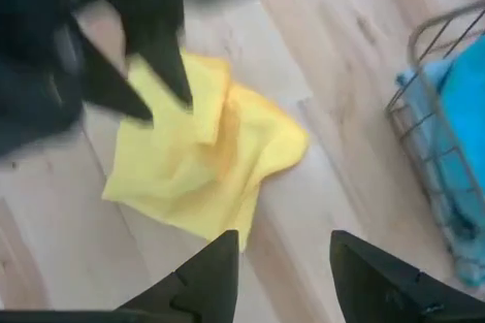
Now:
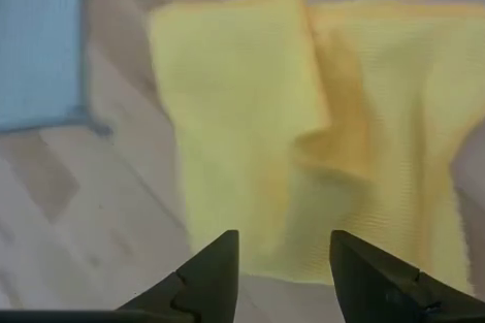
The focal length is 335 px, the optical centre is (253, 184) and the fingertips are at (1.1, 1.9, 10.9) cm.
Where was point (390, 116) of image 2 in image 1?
[243, 153]
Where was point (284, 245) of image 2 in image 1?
[167, 194]
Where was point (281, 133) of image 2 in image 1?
[189, 137]
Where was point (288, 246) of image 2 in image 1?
[169, 196]
